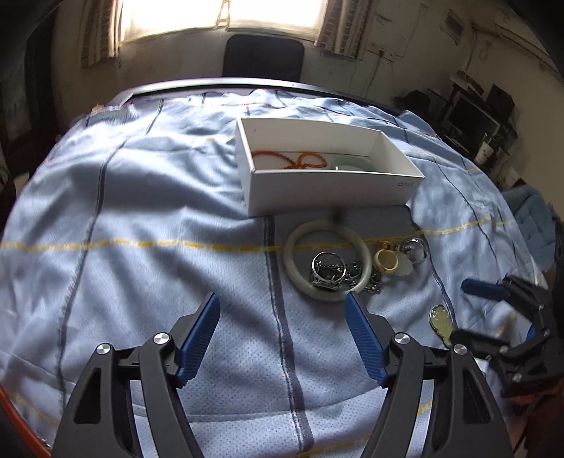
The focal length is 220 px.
Between point (x=302, y=414) and point (x=287, y=143), the one lying at greater depth is point (x=287, y=143).
As far as I can tell, point (x=148, y=227) is 14.9 centimeters from the camera.
Seen from the camera, point (x=449, y=147) lies at a depth of 43.1 centimeters.
Checking point (x=443, y=217) against point (x=425, y=296), the one with less depth is point (x=425, y=296).
The camera sees point (x=132, y=268) at a depth of 12.6 centimeters.
The distance from point (x=302, y=414) to point (x=425, y=296) is 14.3 centimeters.
